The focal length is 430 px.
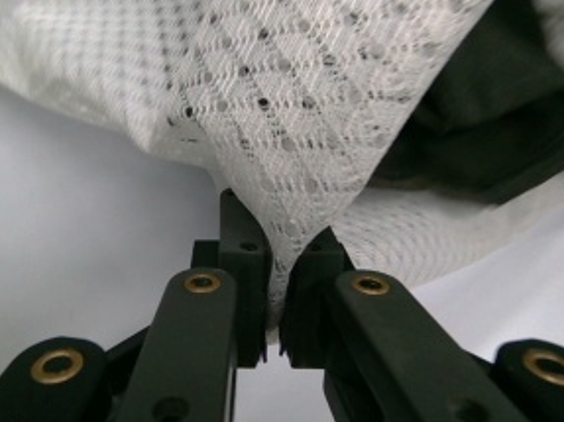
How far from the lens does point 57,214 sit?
0.515 feet

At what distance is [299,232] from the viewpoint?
0.089m

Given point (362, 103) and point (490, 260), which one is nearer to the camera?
point (362, 103)

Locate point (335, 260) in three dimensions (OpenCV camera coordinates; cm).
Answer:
(1.0, 0.9, 8.3)

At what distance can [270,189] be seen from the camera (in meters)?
0.092

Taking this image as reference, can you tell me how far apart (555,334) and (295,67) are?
17.1 cm

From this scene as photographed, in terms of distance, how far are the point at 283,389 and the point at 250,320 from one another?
0.077m

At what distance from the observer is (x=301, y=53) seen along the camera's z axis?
89 mm

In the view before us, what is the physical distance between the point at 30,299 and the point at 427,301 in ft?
0.503

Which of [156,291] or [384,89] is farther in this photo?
[156,291]

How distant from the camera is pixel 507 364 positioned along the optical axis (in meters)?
0.061

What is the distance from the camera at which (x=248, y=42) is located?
3.68 inches

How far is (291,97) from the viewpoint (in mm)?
90

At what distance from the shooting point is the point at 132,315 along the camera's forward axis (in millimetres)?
146

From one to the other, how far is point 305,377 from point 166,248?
71 mm

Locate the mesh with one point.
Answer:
(311, 103)

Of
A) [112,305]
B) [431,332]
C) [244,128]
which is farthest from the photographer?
[112,305]

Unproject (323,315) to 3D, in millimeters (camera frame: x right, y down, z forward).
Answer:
(8, 20, 82)
